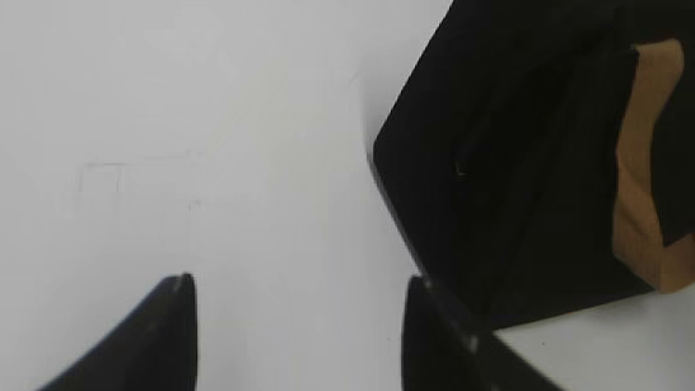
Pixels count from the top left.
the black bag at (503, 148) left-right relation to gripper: Right
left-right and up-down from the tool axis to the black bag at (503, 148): 4 inches right, 2 inches down
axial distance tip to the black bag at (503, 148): 9 inches
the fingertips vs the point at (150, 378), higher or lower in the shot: Higher
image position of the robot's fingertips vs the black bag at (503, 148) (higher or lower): Lower
